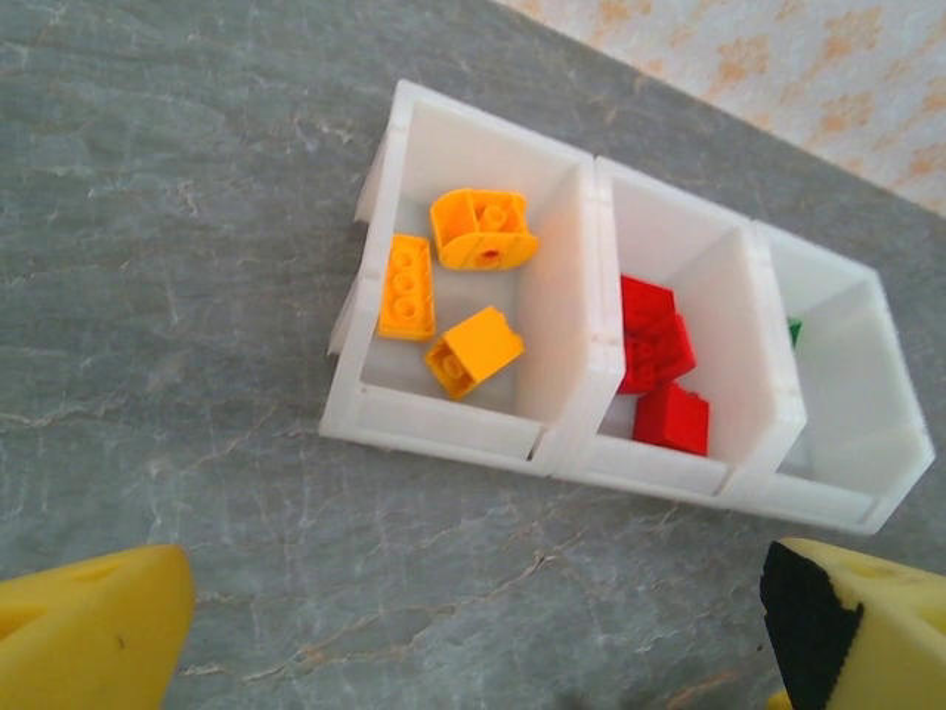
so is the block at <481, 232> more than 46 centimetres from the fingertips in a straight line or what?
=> No
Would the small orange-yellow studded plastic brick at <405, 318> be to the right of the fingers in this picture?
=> No
